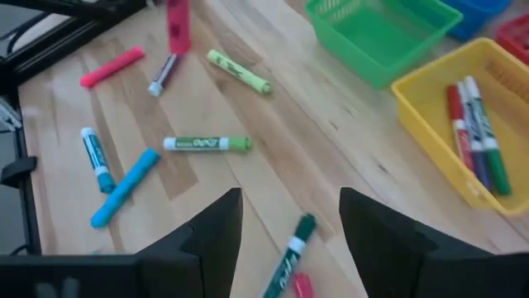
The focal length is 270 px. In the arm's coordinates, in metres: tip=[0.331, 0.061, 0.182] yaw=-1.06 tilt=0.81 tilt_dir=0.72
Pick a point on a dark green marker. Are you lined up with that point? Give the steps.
Dark green marker: at (291, 245)
Where the gripper would land if it went straight down: (315, 243)
Error right in the picture ≈ -0.024 m
Error up in the picture ≈ -0.002 m
Picture right, in the arm's axes = (cos(yaw), sin(yaw)) = (cos(-1.06), sin(-1.06)) = (0.489, -0.872)
Picture up, in the arm's axes = (-sin(yaw), cos(yaw)) = (0.872, 0.489)
Move = error right · picture right + error up · picture up = -0.024 · (0.489, -0.872) + (-0.002) · (0.872, 0.489) = (-0.013, 0.020) m
Target = tip + move = (0.331, 0.061) + (-0.013, 0.020) = (0.318, 0.081) m
Length of the move = √((-0.013)² + 0.020²) = 0.024 m
Lined up (within 0.02 m)? 0.024 ≥ 0.02, so no
